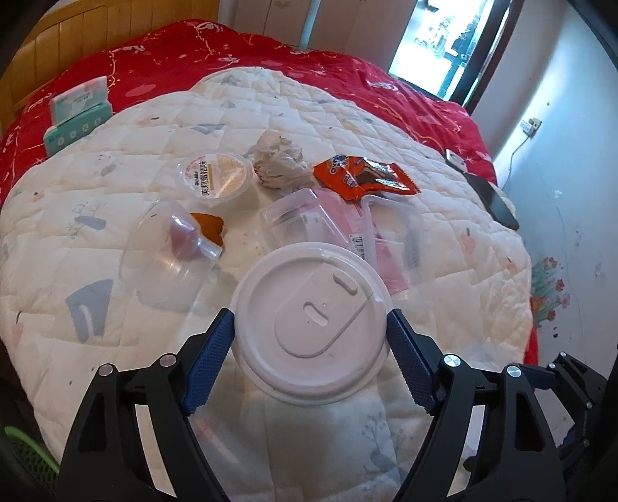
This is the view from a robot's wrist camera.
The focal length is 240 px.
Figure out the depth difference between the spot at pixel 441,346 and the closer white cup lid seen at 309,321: roughly 1.9 in
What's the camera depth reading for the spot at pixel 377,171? roughly 9.5 in
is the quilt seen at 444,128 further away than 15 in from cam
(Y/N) Y
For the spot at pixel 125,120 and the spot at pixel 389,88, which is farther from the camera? the spot at pixel 389,88
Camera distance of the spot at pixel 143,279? roughly 5.4 in
